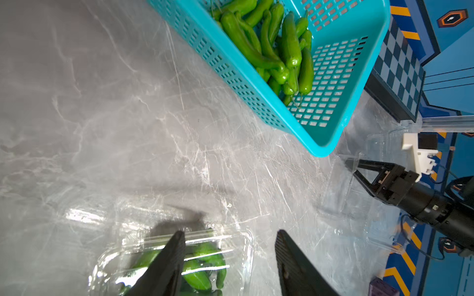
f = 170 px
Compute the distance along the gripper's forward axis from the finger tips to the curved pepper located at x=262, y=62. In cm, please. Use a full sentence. In the pointing direction, the distance still to close between the jaws and the curved pepper located at x=262, y=62 is 17.9 cm.
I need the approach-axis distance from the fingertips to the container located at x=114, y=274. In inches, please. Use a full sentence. The forward distance from the fingertips along the approach axis to the container located at x=114, y=274 is 2.0 in.
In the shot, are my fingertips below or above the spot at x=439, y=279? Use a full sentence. In the shot, the fingertips are above the spot at x=439, y=279.
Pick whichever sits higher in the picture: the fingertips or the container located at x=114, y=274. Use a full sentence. In the picture, the fingertips appear higher than the container located at x=114, y=274.
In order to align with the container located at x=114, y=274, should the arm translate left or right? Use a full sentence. To line up with the container located at x=114, y=274, the gripper must shift left.
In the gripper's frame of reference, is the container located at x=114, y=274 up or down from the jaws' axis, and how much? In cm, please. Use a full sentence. The gripper's vertical error to the container located at x=114, y=274, expressed in its own frame, is 13.3 cm down.
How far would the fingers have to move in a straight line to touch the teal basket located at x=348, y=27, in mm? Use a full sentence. The distance from the fingertips to the teal basket located at x=348, y=27 is 361 mm.
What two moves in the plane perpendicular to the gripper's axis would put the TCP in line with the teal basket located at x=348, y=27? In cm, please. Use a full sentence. To center the teal basket located at x=348, y=27 on the tool axis, the gripper moves 19.7 cm right and 12.9 cm up.
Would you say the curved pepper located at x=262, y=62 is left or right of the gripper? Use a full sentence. The curved pepper located at x=262, y=62 is positioned to the gripper's right.
